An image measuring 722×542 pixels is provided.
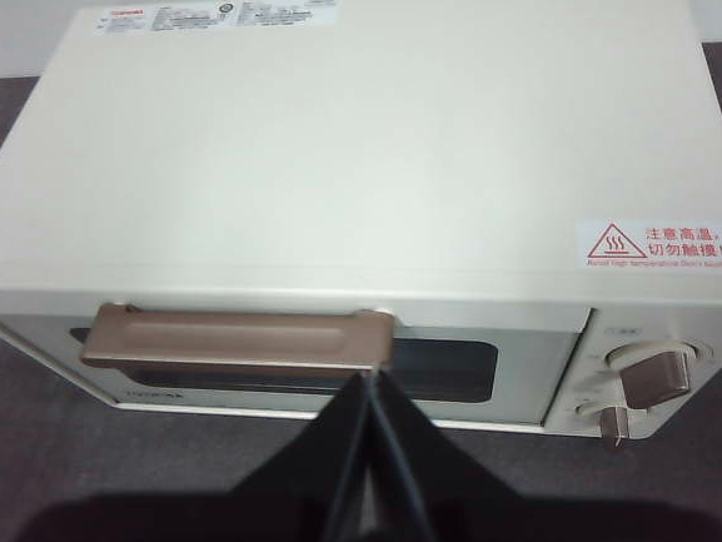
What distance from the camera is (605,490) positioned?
367 millimetres

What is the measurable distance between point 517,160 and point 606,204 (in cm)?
4.3

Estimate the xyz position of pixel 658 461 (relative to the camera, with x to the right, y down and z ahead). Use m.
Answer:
(0.198, 0.127, 0.371)

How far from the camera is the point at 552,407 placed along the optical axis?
0.327 meters

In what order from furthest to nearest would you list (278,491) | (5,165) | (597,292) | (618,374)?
(5,165) > (618,374) > (597,292) > (278,491)

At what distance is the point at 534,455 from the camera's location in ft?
1.260

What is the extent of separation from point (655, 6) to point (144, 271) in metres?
0.288

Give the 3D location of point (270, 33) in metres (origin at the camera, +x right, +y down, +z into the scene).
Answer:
(-0.051, -0.134, 0.323)

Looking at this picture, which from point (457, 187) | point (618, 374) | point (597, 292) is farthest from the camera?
point (618, 374)

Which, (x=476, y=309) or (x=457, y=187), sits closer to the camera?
(x=476, y=309)

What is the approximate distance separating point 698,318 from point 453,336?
9.7cm

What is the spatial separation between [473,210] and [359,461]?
0.155 m

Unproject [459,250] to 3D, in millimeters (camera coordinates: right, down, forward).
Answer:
(41, -8, 233)

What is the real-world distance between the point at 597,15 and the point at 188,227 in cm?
23.6

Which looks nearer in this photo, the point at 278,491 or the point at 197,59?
the point at 278,491

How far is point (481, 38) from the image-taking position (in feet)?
0.980

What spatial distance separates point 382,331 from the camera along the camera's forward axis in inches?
9.24

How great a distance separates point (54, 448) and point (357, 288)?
31.8 cm

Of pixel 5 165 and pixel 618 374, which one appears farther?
pixel 5 165

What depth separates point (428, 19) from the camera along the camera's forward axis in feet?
1.024

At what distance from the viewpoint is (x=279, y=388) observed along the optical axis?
35.4 cm

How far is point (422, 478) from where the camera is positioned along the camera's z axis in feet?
0.275

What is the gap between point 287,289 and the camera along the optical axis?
23.6cm
